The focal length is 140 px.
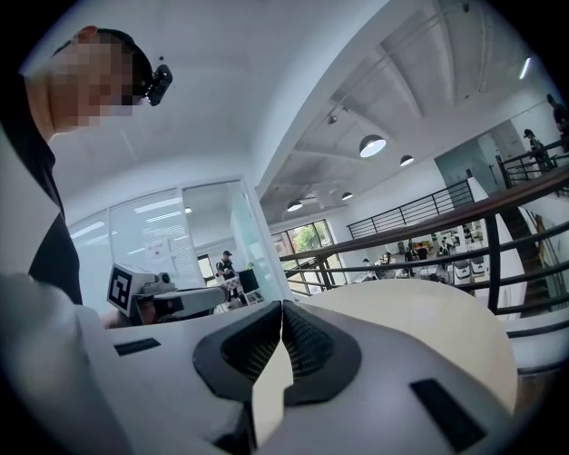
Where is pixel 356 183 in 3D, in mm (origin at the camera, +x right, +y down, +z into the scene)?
(3534, -2168, 6168)

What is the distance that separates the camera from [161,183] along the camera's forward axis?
1.517m

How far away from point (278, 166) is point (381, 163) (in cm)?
562.1

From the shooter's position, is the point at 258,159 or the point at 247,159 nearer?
the point at 258,159

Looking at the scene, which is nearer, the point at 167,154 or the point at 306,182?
the point at 167,154

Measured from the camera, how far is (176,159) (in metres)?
1.670

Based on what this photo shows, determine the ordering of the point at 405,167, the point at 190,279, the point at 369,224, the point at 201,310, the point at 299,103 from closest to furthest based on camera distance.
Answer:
the point at 201,310 < the point at 299,103 < the point at 190,279 < the point at 405,167 < the point at 369,224

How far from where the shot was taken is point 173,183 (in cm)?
158.6

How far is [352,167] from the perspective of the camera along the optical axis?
523.1 centimetres

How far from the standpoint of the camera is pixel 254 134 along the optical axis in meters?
1.865

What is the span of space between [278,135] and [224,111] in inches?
52.68

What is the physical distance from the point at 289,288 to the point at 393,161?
625.5 centimetres

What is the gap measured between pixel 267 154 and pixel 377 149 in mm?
1964

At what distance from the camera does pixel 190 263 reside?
4.694ft

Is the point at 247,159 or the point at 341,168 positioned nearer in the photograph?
the point at 247,159

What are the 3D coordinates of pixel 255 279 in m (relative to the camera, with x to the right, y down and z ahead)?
(-0.617, 1.097, 2.759)

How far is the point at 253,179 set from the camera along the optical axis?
2.088 meters

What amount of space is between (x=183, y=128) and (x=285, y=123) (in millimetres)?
1844

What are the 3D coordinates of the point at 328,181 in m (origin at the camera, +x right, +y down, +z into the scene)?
(1.877, -1.965, 5.496)

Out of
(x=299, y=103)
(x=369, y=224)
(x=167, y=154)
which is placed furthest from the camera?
(x=369, y=224)

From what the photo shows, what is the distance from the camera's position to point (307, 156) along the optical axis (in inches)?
148.49

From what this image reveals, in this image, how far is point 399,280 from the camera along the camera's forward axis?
0.566 meters

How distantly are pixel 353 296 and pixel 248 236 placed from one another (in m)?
1.880
